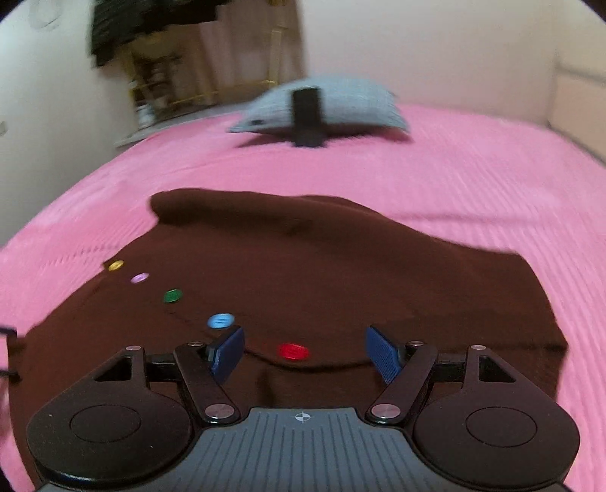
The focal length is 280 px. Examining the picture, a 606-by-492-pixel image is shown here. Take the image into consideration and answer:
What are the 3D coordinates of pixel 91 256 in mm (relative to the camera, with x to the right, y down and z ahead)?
(-351, -7, 384)

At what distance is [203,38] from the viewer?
61.06 inches

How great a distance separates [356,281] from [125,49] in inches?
82.70

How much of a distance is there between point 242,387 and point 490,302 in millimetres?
217

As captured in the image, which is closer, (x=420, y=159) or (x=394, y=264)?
(x=394, y=264)

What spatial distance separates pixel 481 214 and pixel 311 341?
284mm

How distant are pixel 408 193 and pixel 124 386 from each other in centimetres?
39.9

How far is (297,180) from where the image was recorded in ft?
1.52

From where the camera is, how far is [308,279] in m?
0.26

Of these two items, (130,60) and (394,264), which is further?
(130,60)

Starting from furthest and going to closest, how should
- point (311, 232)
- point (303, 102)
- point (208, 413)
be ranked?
point (303, 102)
point (311, 232)
point (208, 413)

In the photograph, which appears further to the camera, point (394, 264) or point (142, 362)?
point (394, 264)

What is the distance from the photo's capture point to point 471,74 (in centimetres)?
91.4

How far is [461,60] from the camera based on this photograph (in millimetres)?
891

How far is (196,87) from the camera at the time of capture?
182.2 cm

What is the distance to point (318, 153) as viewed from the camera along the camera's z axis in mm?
557

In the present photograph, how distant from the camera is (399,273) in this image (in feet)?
0.82

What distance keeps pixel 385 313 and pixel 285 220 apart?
14.1 cm

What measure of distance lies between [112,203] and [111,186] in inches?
6.04

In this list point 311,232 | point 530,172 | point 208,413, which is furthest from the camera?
point 530,172

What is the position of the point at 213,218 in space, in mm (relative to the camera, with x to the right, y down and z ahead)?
(-102, -49, 324)

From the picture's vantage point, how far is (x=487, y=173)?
40.9 cm

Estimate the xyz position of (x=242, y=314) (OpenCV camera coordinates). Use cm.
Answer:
(-4.8, 4.6, 23.5)
